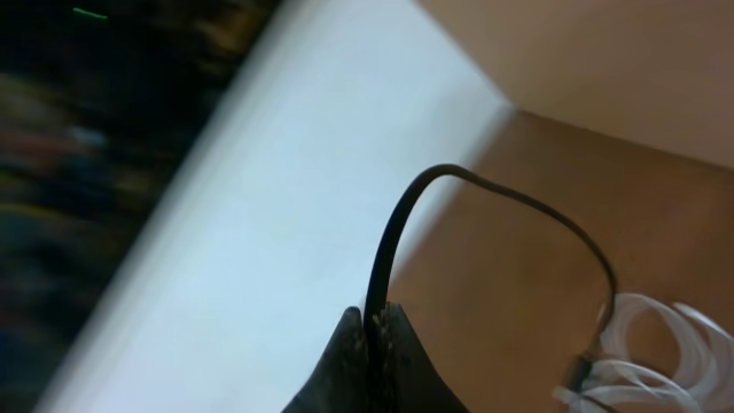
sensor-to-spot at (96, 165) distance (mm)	1651
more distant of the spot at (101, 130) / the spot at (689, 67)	spot at (101, 130)
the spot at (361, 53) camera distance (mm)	503
